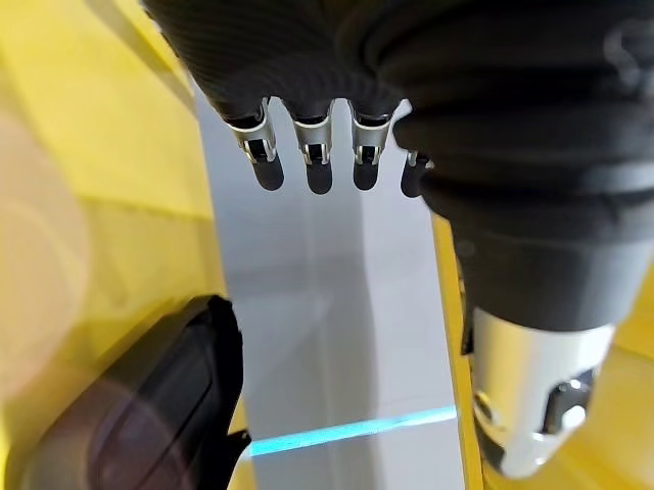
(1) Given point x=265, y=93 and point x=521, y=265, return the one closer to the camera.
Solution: point x=521, y=265
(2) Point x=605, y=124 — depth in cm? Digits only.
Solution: 3.8
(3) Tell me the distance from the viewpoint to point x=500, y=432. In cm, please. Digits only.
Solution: 6.0
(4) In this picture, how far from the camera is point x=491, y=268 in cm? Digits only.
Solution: 5.1
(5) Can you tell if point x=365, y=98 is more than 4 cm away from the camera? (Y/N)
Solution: Y
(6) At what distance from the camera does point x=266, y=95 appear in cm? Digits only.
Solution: 9.2
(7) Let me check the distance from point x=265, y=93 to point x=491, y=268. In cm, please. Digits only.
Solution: 7.6
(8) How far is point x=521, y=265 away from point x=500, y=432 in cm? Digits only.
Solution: 3.4
